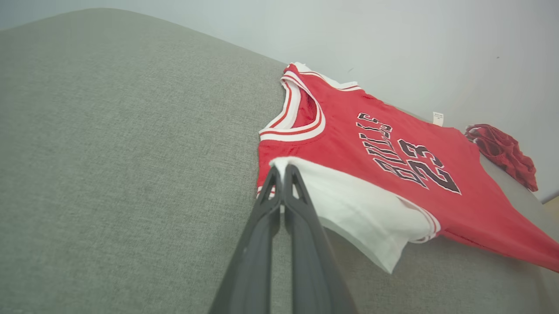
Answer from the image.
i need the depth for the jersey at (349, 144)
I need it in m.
0.281

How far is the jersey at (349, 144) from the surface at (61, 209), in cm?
29.1

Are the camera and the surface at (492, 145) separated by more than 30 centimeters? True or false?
True.

